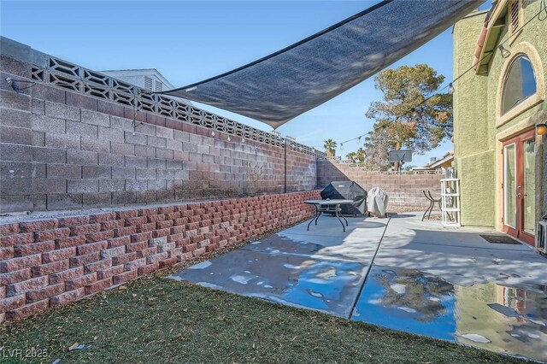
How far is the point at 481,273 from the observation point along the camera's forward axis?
373 cm

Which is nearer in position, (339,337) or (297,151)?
(339,337)

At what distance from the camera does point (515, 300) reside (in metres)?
2.87

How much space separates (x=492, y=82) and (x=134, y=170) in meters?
8.32

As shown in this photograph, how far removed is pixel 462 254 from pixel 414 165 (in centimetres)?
1978

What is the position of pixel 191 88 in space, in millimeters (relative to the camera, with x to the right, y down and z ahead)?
(-995, -1129, 3336)

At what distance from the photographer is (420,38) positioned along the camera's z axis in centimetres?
345

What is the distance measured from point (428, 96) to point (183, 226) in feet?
58.9

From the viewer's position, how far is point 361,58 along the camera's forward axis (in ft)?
11.0

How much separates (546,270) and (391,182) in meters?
8.35

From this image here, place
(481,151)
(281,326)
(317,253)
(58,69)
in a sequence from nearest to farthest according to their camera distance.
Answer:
(281,326) → (58,69) → (317,253) → (481,151)

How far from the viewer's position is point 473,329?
231 centimetres

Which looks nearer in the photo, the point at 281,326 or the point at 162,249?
the point at 281,326

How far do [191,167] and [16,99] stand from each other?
2694mm

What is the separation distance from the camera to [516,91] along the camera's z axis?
5.77m

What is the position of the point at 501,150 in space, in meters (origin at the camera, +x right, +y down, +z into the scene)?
(5.36, -0.73, 6.51)

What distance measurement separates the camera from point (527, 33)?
502cm

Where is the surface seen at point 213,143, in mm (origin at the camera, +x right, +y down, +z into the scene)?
(-1267, -817, 5812)

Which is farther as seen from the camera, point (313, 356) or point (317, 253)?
point (317, 253)

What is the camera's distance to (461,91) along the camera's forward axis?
7715 mm

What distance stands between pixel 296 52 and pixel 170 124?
274 cm

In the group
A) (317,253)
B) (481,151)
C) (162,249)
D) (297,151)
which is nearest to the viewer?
(162,249)

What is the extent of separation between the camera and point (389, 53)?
137 inches
